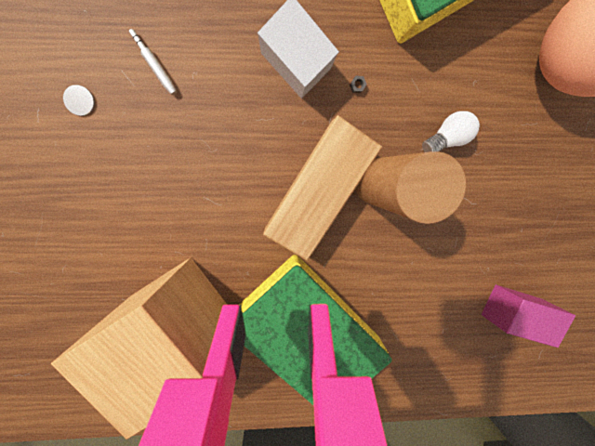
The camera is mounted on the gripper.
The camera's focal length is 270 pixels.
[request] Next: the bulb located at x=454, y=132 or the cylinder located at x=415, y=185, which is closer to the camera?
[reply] the cylinder
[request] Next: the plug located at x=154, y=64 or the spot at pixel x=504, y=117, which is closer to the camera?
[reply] the plug located at x=154, y=64
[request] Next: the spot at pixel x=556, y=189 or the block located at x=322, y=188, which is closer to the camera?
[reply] the block located at x=322, y=188
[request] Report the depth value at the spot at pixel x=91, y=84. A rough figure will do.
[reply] 18cm
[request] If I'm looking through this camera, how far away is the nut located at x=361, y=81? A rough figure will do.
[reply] 19cm
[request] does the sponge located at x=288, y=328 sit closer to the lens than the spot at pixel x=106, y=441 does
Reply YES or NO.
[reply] YES
